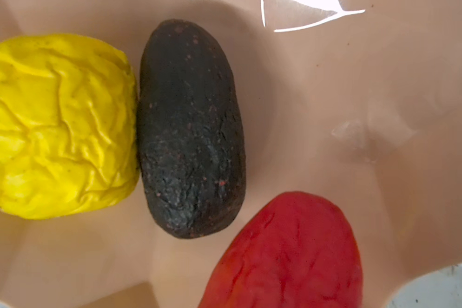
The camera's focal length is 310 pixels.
[request] Which way should I push the yellow lemon-like fruit near (44, 106) to get it closer to the avocado: right or left, from the camera's view?
[reply] right
[request] If paper is unrolled rightward across the image from beyond both, which of the avocado or the yellow lemon-like fruit near (44, 106) vanishes under it first?
[reply] the yellow lemon-like fruit
